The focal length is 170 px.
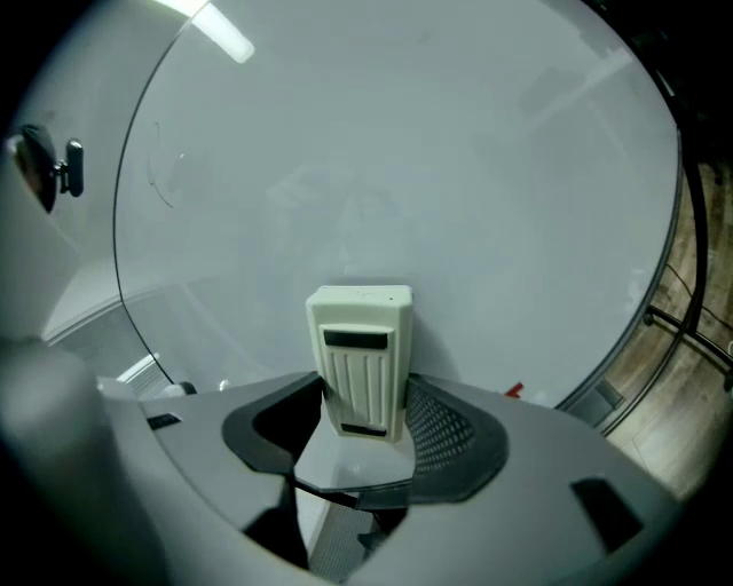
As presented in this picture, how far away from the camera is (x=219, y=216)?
0.128 m

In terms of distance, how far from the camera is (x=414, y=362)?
14.4cm
